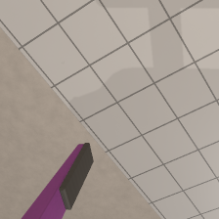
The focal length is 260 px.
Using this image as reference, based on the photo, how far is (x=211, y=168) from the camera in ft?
0.580

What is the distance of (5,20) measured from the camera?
0.563 ft

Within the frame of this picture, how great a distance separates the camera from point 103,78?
0.170 m

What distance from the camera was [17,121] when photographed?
135.9 cm
